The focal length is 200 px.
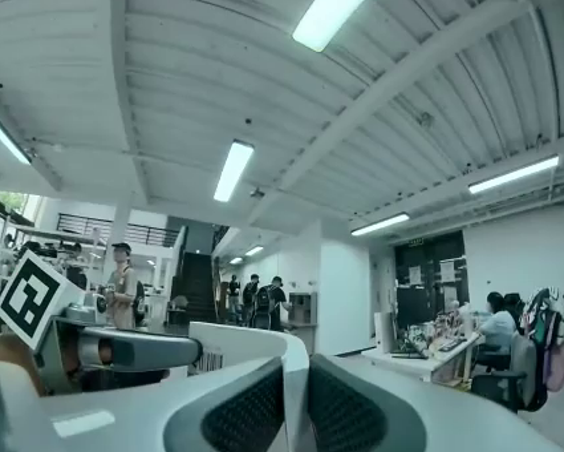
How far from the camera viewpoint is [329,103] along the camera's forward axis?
1.81m

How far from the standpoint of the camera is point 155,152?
8.401ft

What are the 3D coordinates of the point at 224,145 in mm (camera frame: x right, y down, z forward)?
(-707, -1000, 2463)

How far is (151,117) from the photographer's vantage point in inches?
80.34

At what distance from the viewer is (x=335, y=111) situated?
6.184 ft

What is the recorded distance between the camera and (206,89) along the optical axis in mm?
1774

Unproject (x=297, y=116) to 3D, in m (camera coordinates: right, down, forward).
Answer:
(0.146, -1.136, 2.010)

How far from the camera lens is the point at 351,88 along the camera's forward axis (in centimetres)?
163.3

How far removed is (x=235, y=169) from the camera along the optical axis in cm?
233.8

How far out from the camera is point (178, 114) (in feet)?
6.68

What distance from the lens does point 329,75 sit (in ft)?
5.09

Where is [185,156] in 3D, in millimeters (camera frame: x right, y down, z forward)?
(-1317, -971, 2651)
